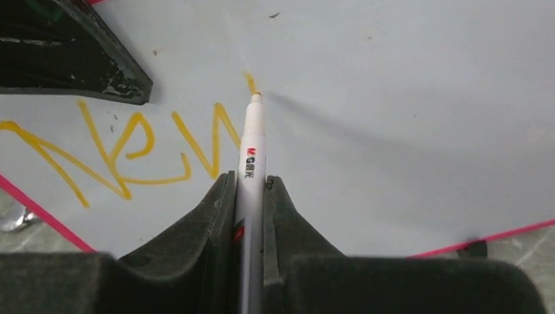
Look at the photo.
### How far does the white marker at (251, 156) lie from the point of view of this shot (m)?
Around 0.143m.

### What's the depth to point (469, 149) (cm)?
Around 24.3cm.

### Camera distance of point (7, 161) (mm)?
Around 199mm.

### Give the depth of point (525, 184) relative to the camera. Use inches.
Around 10.9in.

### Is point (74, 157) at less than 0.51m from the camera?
Yes.

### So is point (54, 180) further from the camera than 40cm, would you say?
No.

